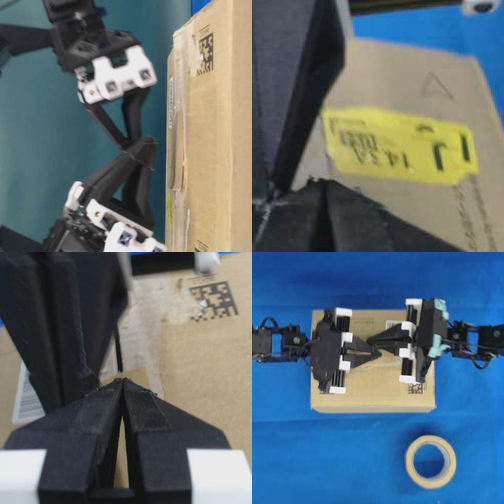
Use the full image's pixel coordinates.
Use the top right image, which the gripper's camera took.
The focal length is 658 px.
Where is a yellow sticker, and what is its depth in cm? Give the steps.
Pixel: (400, 147)
Opposite edges: (324, 136), (477, 155)
Span in pixels = sqrt((477 - 324)**2 + (155 - 136)**2) = 154 px
True span ~ 5.9 cm
Depth = focal length * true span / span in pixels = 658 * 5.9 / 154 = 25.2 cm
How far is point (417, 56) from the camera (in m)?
0.28
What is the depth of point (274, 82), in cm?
13.7
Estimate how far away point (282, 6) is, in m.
0.14
